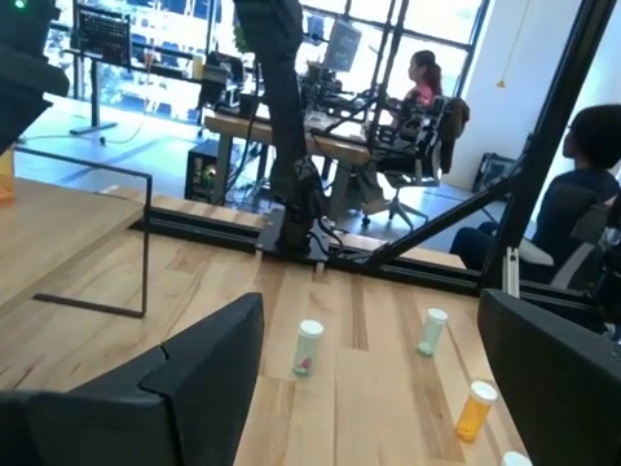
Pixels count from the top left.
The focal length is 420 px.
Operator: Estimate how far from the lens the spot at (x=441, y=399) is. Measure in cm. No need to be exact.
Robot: About 48 cm
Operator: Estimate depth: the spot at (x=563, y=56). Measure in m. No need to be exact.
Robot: About 0.64 m
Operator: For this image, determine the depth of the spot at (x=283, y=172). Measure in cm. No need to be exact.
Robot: About 68 cm
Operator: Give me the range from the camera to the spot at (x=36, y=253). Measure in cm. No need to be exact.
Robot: About 34 cm
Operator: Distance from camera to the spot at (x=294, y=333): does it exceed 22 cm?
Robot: Yes
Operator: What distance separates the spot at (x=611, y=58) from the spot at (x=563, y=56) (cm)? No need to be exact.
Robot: About 411 cm
